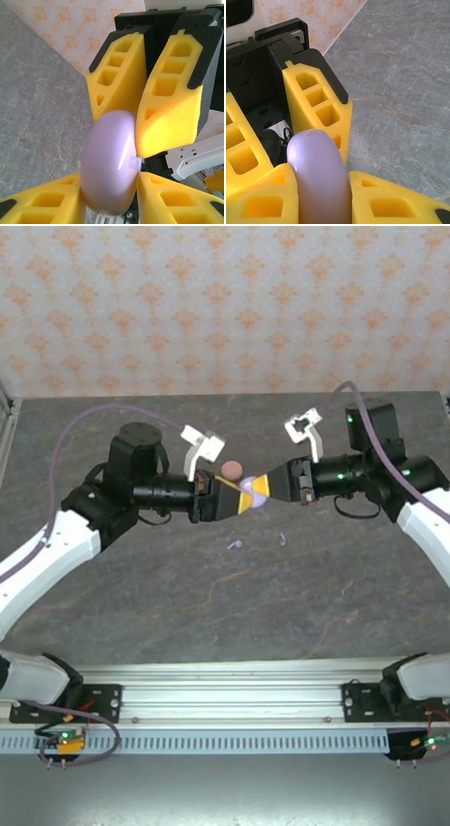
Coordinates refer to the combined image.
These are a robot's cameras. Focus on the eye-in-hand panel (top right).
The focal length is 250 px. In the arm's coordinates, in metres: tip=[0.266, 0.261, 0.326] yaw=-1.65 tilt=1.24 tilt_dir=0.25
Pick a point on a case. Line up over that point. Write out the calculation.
Case: pixel (320, 186)
Going straight down, the gripper lands at: (328, 181)
Gap right in the image ~ 0.007 m, after correcting for the viewing angle (in raw pixels, the point is left of the landing spot)
Gap up in the image ~ -0.005 m
Image right, in the arm's axes = (cos(yaw), sin(yaw)) = (cos(-1.65), sin(-1.65)) = (-0.079, -0.997)
Image up, in the arm's axes = (-sin(yaw), cos(yaw)) = (0.997, -0.079)
Move = gap right * image right + gap up * image up = 0.007 * (-0.079, -0.997) + (-0.005) * (0.997, -0.079) = (-0.006, -0.007) m
Target = tip + move = (0.266, 0.261) + (-0.006, -0.007) = (0.260, 0.254) m
Length of the move = sqrt((-0.006)**2 + (-0.007)**2) = 0.009 m
Already lined up (within 0.02 m)? 0.009 < 0.02, so yes
